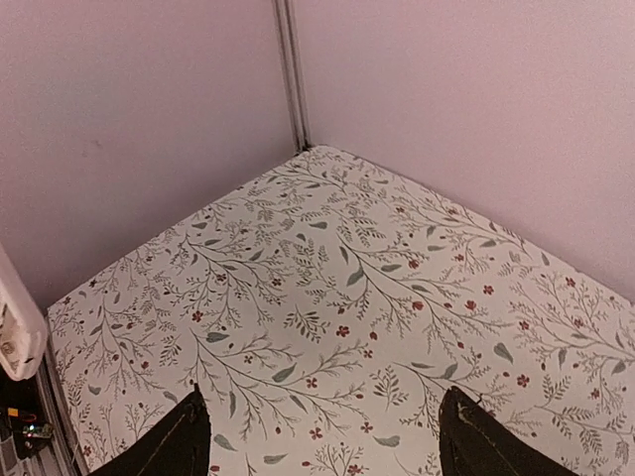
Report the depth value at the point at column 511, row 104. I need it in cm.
41 cm
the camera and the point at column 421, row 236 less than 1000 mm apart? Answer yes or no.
yes
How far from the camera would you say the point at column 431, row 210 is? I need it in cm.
57 cm
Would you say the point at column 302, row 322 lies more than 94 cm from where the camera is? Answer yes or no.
no
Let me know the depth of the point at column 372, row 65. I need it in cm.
56 cm
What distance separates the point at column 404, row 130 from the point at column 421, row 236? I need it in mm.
208 mm
